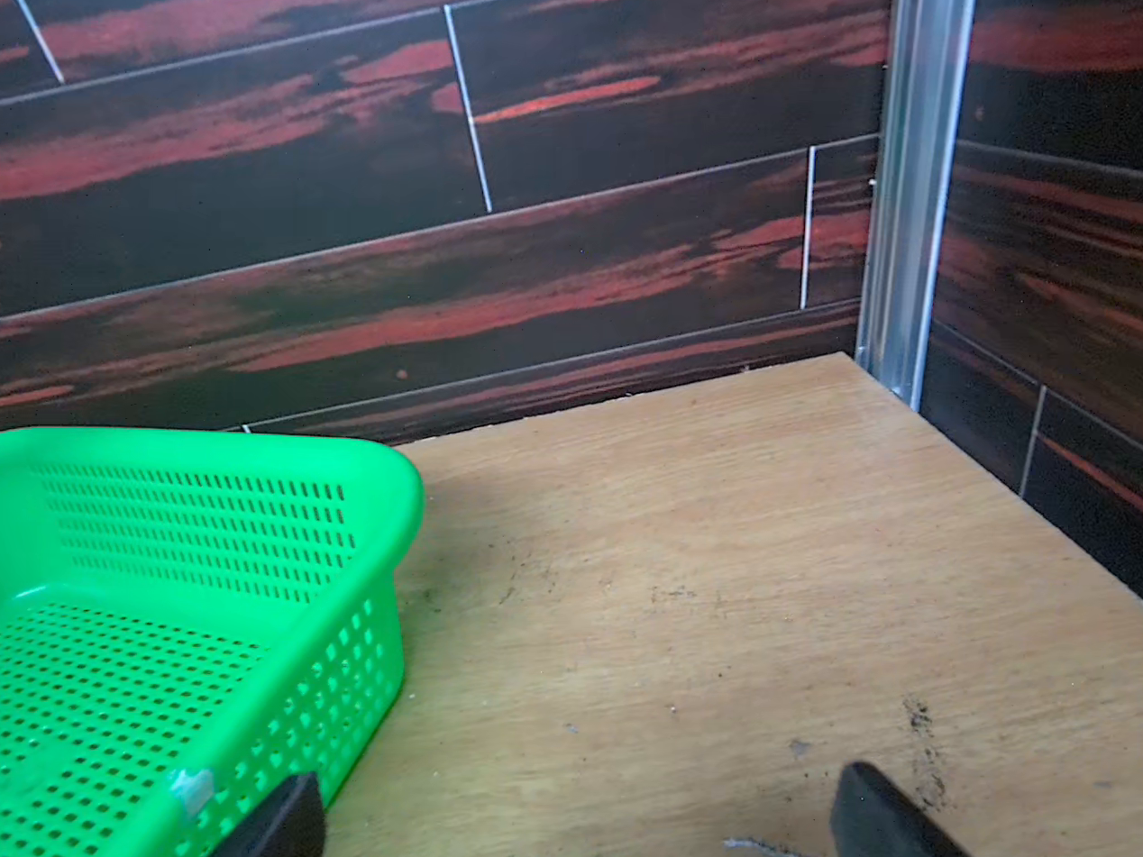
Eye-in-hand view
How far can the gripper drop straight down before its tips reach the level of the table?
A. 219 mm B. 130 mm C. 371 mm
B
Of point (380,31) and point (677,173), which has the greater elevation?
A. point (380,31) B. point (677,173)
A
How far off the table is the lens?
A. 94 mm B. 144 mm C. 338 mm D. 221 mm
D
